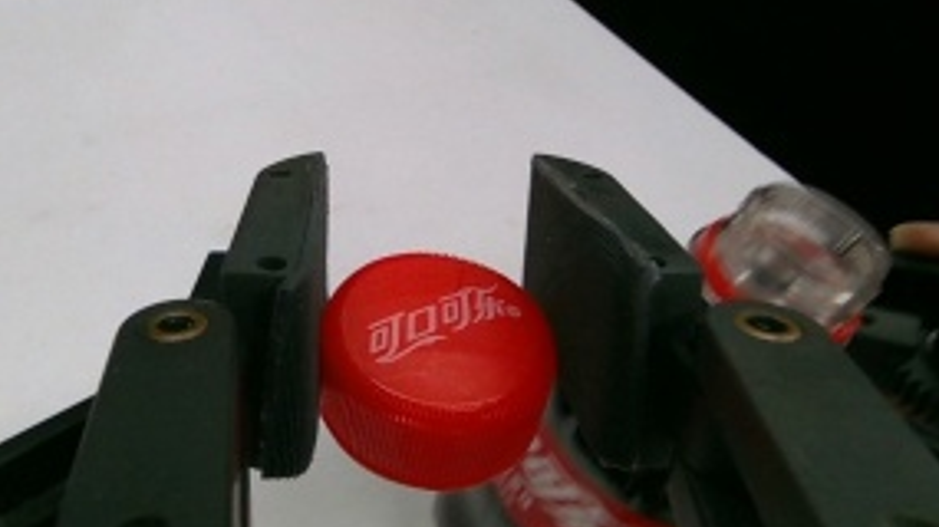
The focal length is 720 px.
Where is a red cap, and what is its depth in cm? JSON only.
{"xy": [433, 331], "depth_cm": 9.2}
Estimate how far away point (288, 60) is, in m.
0.42
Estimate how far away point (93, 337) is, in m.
0.27
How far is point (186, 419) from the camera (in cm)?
6.0
